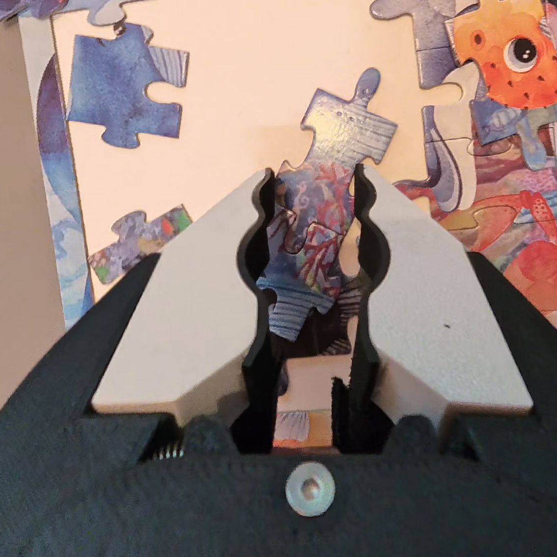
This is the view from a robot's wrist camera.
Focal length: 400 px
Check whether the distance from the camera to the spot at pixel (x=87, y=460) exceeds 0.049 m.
yes
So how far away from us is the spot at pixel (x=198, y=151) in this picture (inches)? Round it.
6 in
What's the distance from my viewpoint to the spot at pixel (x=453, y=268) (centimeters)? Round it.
9 cm
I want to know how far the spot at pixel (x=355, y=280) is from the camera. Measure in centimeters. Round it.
16 cm
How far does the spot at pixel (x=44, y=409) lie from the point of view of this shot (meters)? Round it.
0.07 m
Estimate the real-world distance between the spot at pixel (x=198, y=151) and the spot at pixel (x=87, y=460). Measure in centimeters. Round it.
12 cm
